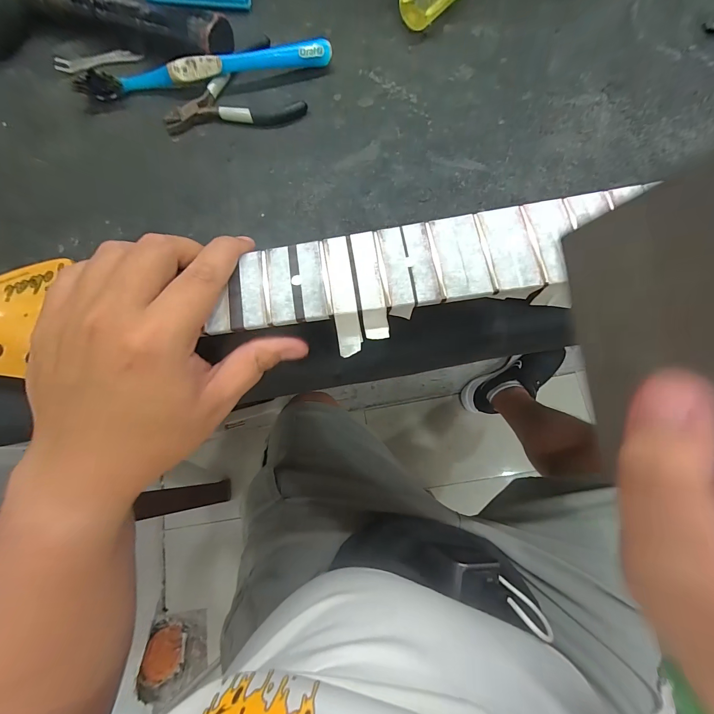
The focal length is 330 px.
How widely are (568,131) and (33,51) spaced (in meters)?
0.42

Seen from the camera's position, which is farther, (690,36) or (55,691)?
(690,36)

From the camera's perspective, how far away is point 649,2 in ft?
0.82

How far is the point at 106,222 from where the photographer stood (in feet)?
0.74

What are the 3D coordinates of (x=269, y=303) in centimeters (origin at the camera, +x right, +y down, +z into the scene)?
(-4.6, -2.8, 17.5)

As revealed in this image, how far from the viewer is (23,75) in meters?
0.26

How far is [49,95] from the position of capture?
0.25 metres

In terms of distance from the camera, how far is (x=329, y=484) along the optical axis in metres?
0.43

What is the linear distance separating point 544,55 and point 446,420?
791 mm

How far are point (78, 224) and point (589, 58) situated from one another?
380 mm

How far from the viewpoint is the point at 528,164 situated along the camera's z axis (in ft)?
0.73

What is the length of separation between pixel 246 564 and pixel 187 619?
763 millimetres

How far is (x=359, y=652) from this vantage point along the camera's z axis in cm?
22.5

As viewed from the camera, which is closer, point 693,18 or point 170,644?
point 693,18

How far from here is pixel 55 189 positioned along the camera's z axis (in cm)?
23.0

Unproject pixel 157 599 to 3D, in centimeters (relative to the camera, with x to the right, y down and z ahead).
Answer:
(-49.8, 60.7, 82.5)

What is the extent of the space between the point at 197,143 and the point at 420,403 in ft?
2.60

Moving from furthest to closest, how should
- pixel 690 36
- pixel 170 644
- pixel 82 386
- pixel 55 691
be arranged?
pixel 170 644, pixel 690 36, pixel 55 691, pixel 82 386

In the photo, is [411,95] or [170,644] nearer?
[411,95]

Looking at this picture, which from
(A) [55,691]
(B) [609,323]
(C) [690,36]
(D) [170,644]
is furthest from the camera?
(D) [170,644]

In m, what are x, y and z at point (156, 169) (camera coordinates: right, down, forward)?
(-0.145, -0.136, 0.238)

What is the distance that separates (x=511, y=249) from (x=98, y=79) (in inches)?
12.11

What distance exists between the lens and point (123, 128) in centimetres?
24.7
